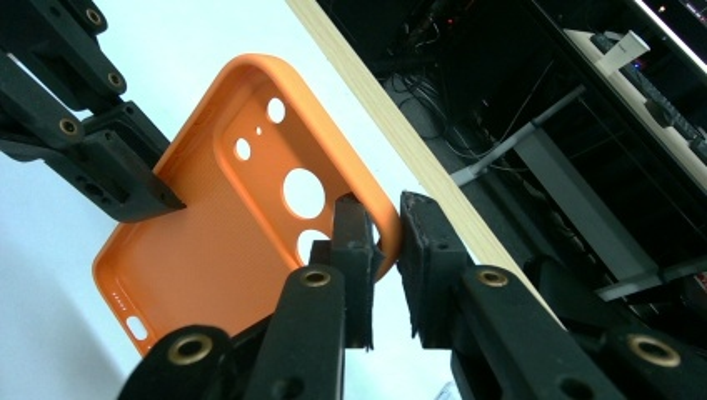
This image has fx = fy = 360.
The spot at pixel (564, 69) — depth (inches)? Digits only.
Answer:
59.9
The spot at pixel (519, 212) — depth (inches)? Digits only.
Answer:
71.9
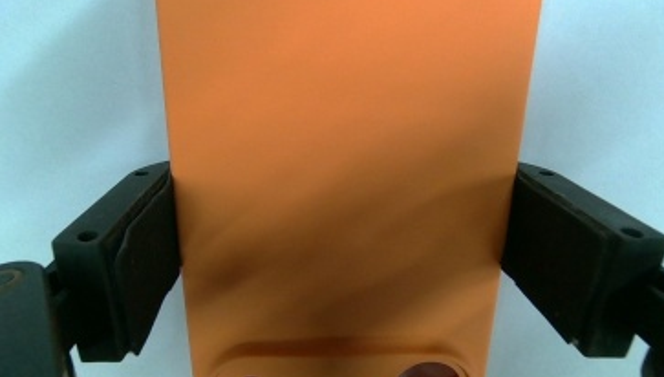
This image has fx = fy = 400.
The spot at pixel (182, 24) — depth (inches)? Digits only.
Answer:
2.8
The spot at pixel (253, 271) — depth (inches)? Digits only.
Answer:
3.4
